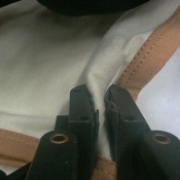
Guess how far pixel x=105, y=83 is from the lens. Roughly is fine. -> 10 cm
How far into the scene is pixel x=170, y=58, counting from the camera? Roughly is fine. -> 11 cm
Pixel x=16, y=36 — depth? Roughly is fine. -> 13 cm
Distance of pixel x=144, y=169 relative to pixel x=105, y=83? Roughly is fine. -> 5 cm
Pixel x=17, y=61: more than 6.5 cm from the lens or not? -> yes
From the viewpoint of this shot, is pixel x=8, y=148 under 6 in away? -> yes
